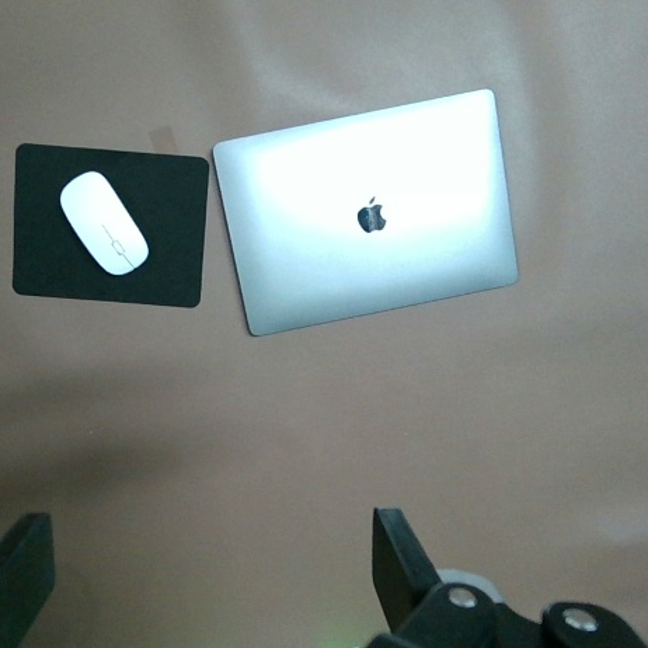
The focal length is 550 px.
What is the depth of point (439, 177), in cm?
58.3
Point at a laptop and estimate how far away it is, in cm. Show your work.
Pixel: (372, 212)
Edges: (231, 240), (505, 185)
Span in the image = √((505 - 231)² + (240 - 185)²) = 279 px
Actual span ≈ 30.3 cm
Depth = focal length × actual span / span in the image = 550 × 30.3 / 279 = 59.7 cm
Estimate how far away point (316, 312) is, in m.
0.60
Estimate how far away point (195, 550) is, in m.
0.65
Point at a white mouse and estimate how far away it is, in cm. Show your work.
Pixel: (94, 209)
Edges: (74, 180), (133, 269)
Span in the image = √((133 - 74)² + (269 - 180)²) = 107 px
Actual span ≈ 11.0 cm
Depth = focal length × actual span / span in the image = 550 × 11.0 / 107 = 56.5 cm
